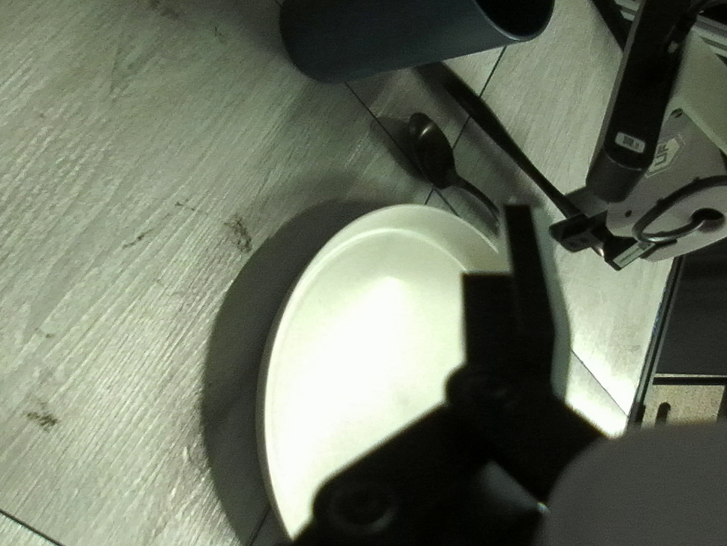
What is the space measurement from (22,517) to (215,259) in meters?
0.154

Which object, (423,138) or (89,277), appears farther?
(423,138)

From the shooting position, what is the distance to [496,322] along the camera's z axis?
4.86 inches

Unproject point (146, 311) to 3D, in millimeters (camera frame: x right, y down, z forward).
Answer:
(-108, 19, 423)

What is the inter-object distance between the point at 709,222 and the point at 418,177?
19.9cm

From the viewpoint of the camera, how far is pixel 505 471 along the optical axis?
0.320ft

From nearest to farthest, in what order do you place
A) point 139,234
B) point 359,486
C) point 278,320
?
point 359,486 < point 139,234 < point 278,320

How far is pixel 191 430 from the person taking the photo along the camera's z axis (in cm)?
43.4

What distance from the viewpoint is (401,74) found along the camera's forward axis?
0.566 meters

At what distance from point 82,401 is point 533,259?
32.2cm

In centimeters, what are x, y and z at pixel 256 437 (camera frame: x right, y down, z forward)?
(-5.8, 9.0, 45.8)

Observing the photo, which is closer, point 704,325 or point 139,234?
point 139,234

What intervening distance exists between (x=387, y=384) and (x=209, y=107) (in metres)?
0.204

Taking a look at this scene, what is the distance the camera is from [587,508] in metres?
0.074

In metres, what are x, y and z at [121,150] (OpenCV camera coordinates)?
(-0.122, -0.063, 0.423)

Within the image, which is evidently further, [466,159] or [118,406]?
[466,159]

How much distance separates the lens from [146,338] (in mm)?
421

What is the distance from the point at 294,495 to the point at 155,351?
4.56 inches

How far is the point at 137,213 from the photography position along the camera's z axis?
0.425 meters

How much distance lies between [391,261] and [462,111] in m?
0.146

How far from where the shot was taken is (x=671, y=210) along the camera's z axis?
518 mm

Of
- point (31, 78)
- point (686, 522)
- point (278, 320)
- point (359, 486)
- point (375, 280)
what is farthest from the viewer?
point (375, 280)

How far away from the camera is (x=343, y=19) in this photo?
0.451 meters
